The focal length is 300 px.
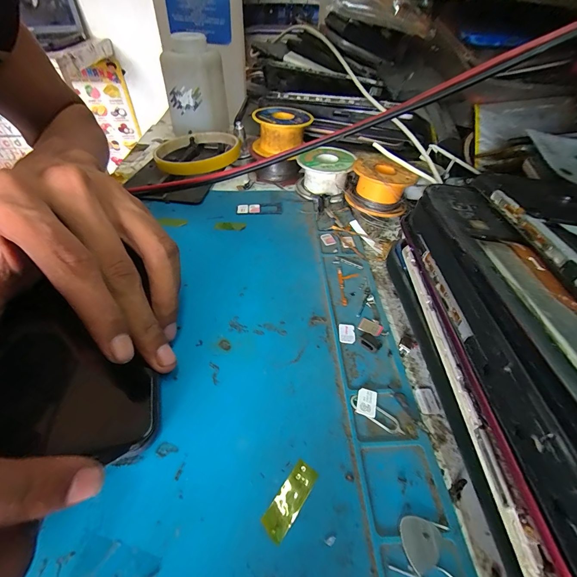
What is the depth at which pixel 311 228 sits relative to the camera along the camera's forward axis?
24.3cm

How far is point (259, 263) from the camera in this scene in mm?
213

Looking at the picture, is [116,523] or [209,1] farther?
[209,1]

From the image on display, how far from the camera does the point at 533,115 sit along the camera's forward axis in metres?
0.265

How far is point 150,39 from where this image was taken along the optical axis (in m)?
1.075

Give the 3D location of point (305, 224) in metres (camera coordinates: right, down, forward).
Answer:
(0.014, -0.052, 0.246)

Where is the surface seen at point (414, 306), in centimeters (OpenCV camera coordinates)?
(6.3, 0.9, 15.1)

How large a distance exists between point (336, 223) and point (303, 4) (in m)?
2.632

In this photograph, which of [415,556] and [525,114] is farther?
[525,114]

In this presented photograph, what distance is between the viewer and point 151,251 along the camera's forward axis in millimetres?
145

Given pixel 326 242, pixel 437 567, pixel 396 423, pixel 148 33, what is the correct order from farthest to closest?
pixel 148 33, pixel 326 242, pixel 396 423, pixel 437 567

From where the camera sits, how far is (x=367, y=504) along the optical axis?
4.51 inches

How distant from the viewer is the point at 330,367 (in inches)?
6.13

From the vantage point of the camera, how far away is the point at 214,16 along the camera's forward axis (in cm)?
33.4

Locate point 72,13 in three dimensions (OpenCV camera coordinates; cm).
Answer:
(-72.1, -91.8, 100.8)

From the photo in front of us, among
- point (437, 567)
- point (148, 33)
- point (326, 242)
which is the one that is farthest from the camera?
point (148, 33)

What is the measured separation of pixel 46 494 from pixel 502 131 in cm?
37.1

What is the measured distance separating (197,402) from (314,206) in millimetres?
188

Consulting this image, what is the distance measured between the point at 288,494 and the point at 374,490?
34 millimetres

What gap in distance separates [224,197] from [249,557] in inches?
9.71

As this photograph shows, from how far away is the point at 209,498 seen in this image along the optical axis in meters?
0.115

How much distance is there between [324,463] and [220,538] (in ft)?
0.150

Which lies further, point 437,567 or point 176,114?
point 176,114
